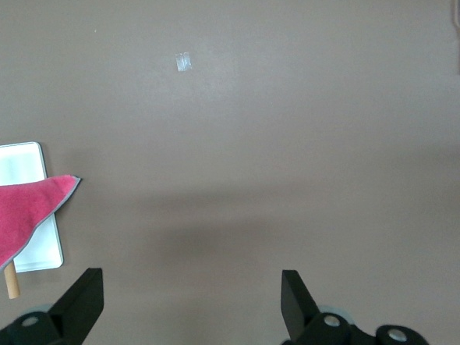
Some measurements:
lateral delta fingertips to the cloth at (1, 216)
Use inches. 12.2 inches to the left
How far away from the viewer does the cloth at (1, 216) sit in inches? 17.8 inches
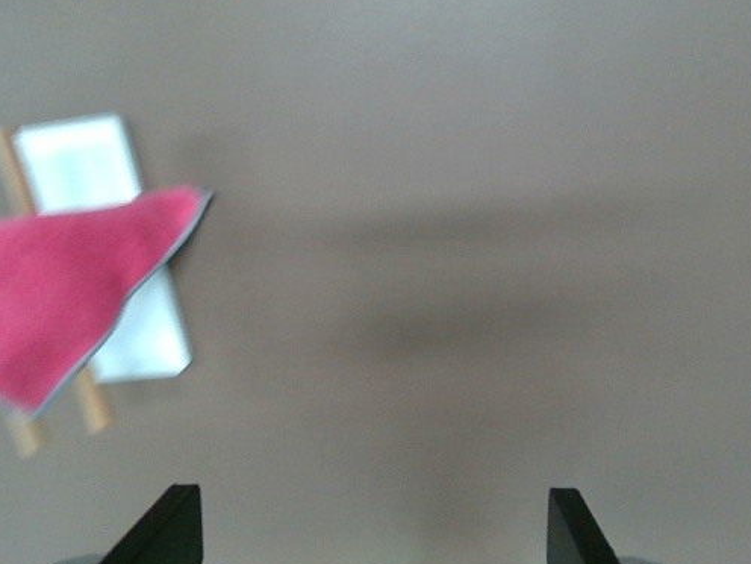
lateral delta fingertips to the cloth at (28, 291)
Use inches. 10.6 inches to the left
How far away from the viewer does the cloth at (28, 291) sit in inches? 16.4 inches
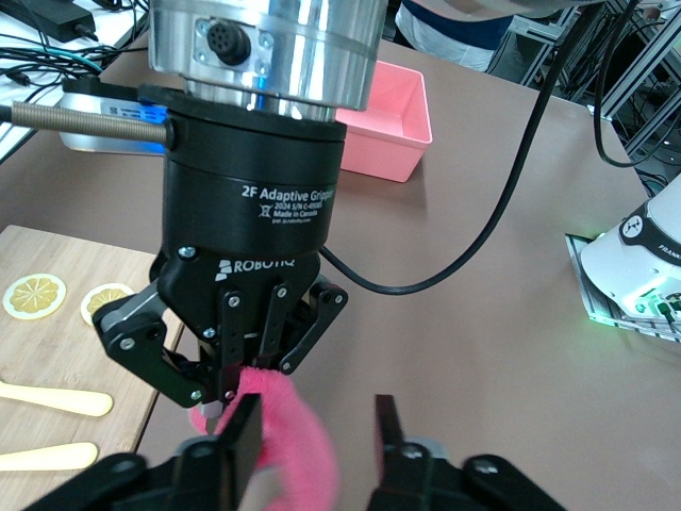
lateral delta fingertips to the cloth at (296, 442)
Use inches. 0.5 inches to the left
How far away from the viewer does the cloth at (296, 442) sit in inches? 8.2 inches
